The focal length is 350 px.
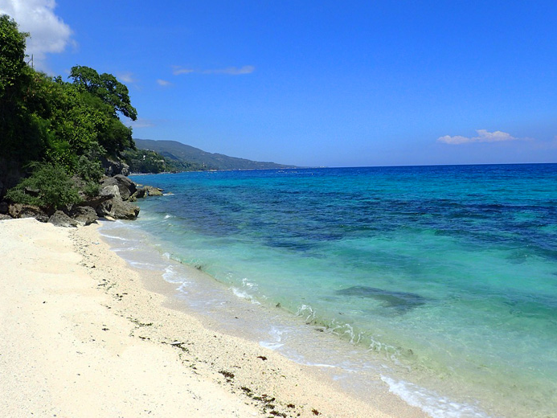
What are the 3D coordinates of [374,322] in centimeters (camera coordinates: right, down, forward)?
(214, 253, 775)

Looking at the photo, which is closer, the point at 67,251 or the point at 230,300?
the point at 230,300

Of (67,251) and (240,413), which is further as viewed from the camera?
(67,251)

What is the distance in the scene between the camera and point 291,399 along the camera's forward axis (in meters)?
4.95

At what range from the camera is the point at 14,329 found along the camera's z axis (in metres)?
5.66

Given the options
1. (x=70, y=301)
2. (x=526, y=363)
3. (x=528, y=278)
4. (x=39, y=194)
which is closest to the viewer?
(x=526, y=363)

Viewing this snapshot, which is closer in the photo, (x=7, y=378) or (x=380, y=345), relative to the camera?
(x=7, y=378)

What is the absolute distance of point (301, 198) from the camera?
3746 centimetres

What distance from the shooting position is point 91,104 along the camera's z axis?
4063cm

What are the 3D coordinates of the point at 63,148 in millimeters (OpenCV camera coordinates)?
(-14258, -4026, 22554)

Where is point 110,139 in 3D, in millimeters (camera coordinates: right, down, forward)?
(-20127, -8316, 40825)

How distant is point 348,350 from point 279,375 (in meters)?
1.70

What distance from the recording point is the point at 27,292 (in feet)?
24.5

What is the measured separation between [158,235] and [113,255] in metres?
4.85

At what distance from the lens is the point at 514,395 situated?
17.8 ft

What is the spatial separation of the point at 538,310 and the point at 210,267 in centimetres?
928

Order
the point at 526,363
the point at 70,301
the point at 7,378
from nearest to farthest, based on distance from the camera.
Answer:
the point at 7,378 < the point at 526,363 < the point at 70,301

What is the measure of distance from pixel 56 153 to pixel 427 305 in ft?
74.9

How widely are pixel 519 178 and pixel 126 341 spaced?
77584mm

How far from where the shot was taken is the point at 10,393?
4047 mm

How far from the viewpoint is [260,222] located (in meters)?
22.2

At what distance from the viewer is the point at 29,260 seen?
1000 cm

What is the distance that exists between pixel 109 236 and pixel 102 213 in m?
6.86
